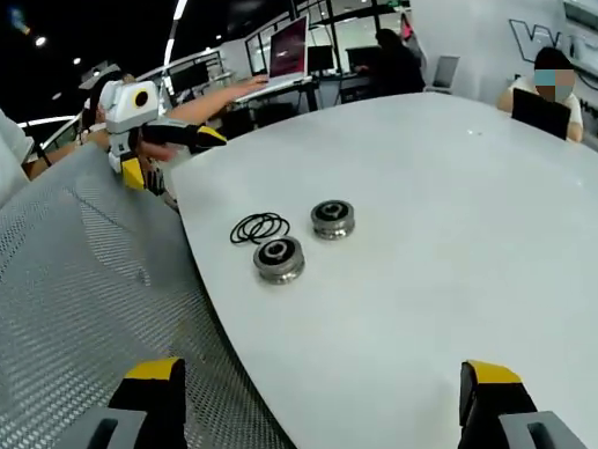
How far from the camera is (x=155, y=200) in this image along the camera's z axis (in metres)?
0.333

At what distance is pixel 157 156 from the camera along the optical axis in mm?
329

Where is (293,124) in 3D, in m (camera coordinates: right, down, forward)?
(-0.020, -0.274, 0.630)

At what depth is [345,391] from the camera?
117 mm

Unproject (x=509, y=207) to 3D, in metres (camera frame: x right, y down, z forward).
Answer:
(0.247, -0.026, 0.210)

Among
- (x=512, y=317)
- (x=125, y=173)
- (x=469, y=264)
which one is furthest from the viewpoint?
(x=125, y=173)

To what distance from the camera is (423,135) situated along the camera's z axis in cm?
41.9

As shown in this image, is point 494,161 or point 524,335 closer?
point 524,335

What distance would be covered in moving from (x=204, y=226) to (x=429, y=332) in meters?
0.271

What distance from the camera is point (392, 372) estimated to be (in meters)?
0.119

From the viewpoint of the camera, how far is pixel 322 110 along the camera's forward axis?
734 millimetres

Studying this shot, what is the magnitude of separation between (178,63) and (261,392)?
6289 millimetres

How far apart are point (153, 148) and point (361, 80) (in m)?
2.170

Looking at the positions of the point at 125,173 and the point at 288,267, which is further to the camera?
the point at 125,173

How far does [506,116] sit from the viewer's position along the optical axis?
571mm

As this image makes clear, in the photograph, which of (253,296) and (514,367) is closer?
(514,367)

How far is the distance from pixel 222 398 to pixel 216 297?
0.087m

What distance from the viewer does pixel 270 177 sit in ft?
1.199

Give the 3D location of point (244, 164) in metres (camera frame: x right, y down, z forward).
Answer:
(-0.102, -0.110, 0.437)

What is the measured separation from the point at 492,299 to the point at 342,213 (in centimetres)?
15.0

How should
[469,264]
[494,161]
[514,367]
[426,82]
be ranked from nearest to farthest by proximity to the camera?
[514,367] < [469,264] < [494,161] < [426,82]

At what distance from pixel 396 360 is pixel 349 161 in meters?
0.297

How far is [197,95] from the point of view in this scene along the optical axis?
11.330 ft
